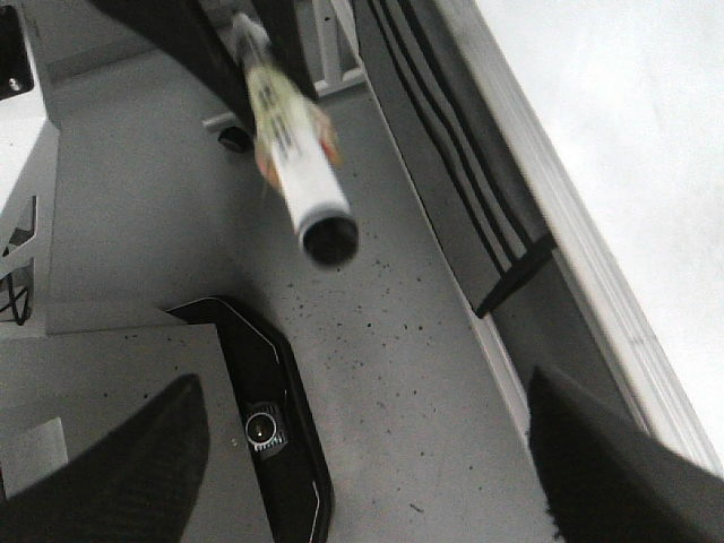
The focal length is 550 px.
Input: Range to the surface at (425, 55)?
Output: approximately 47.1 cm
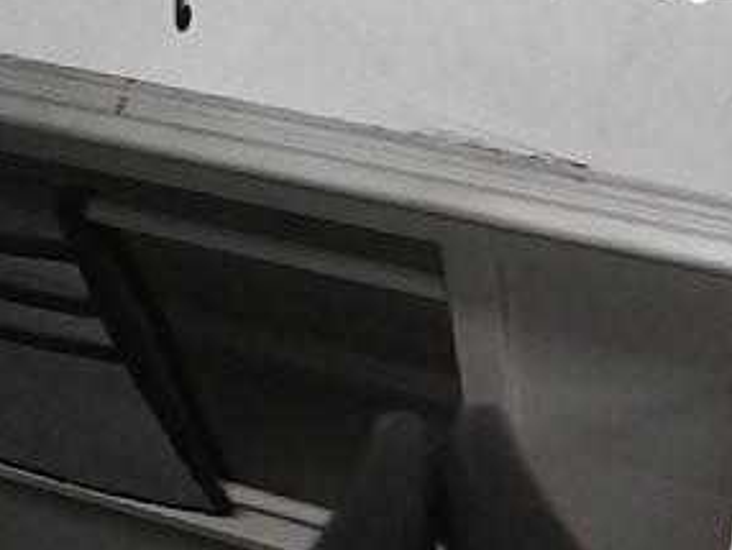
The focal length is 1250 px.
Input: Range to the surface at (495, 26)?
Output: approximately 31.6 cm
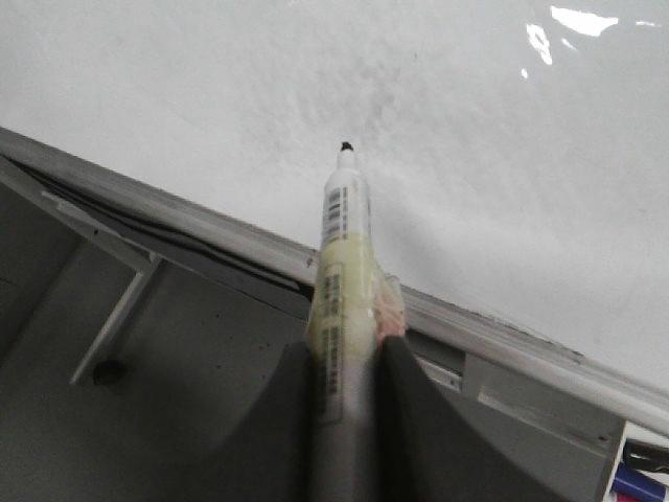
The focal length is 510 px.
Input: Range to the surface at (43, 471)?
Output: approximately 113.6 cm
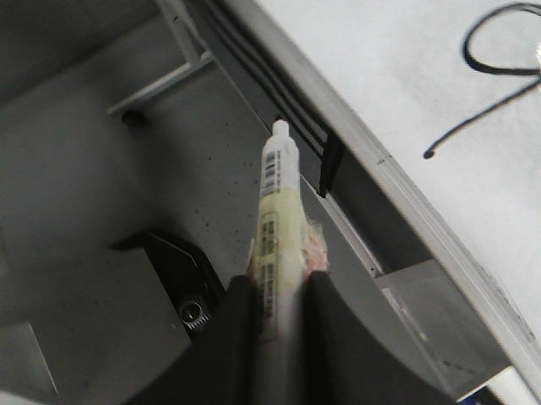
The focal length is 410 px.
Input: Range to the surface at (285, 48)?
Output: approximately 30.5 cm
